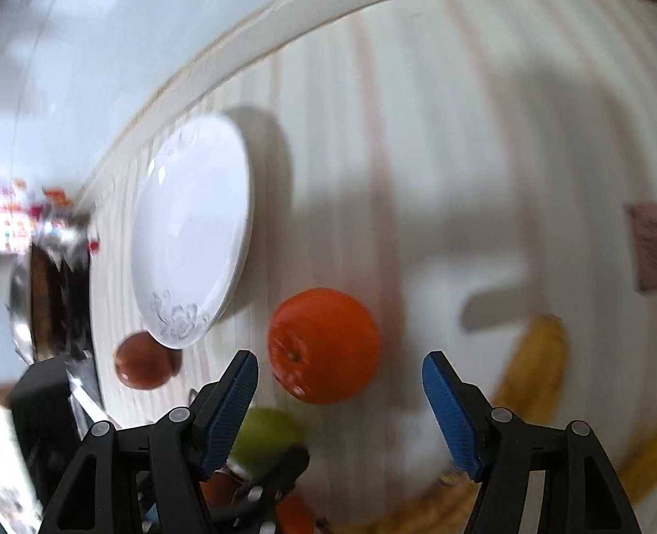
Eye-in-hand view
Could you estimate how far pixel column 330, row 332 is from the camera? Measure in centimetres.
Approximately 12.9 centimetres
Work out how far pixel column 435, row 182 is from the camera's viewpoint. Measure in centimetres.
Approximately 14.4 centimetres
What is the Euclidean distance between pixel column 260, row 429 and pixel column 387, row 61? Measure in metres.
Approximately 0.245 metres
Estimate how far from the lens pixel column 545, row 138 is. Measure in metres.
Approximately 0.112 metres
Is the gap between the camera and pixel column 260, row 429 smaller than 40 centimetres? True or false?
True
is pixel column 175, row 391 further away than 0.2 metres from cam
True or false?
True
